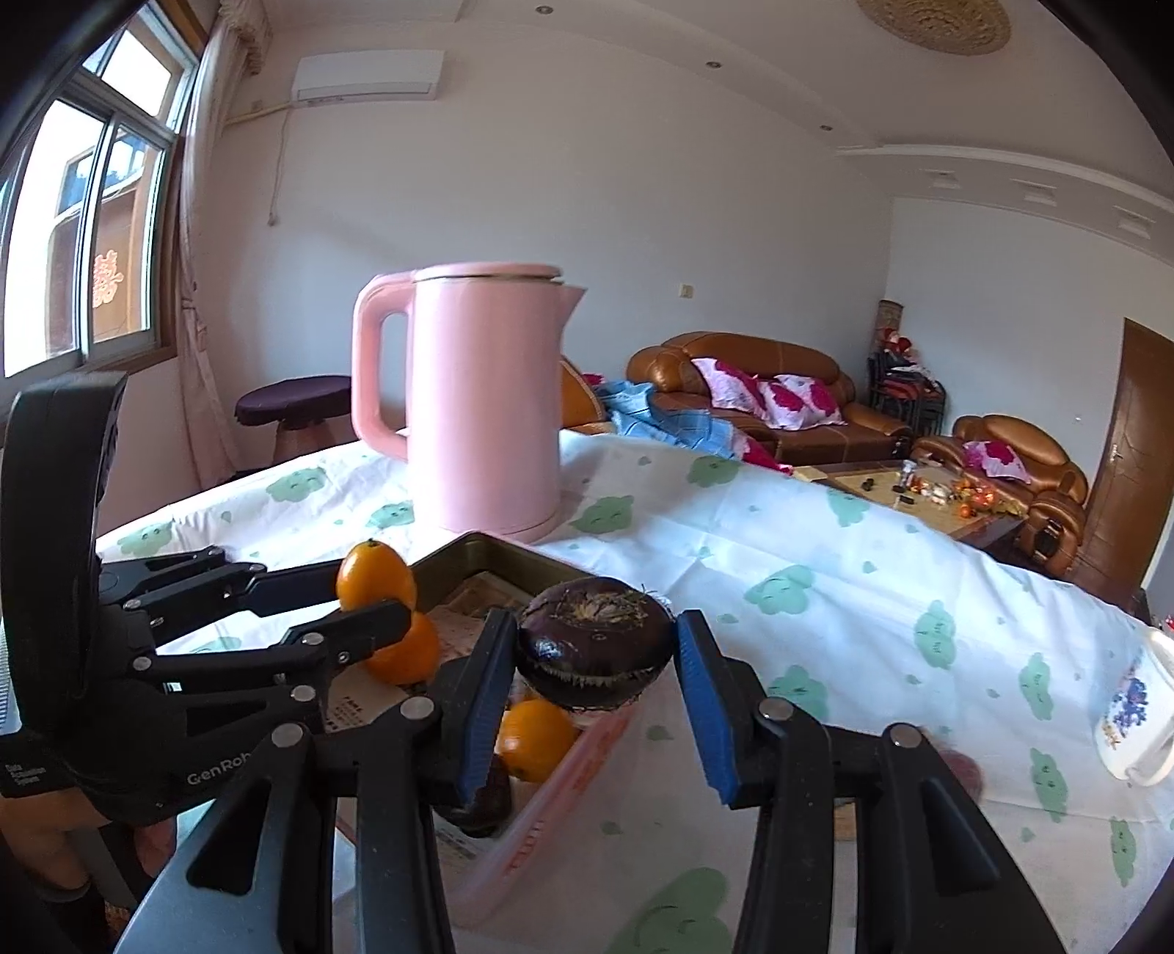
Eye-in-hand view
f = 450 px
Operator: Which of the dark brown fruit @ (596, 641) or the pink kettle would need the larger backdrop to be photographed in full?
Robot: the pink kettle
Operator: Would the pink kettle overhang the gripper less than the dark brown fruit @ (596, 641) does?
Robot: no
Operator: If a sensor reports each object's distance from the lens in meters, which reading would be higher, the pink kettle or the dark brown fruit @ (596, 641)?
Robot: the pink kettle
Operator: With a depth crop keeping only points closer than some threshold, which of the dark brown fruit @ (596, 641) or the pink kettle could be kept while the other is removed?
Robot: the dark brown fruit
